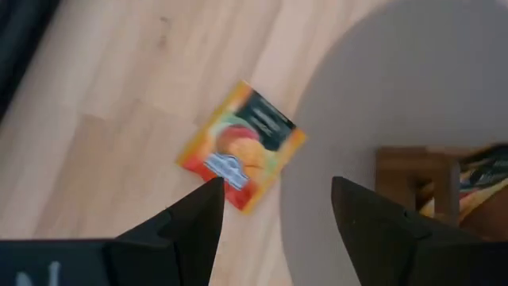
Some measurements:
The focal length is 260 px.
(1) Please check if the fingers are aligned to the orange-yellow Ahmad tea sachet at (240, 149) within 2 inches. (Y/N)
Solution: Y
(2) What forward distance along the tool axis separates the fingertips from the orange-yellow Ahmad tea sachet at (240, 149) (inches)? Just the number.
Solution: 2.9
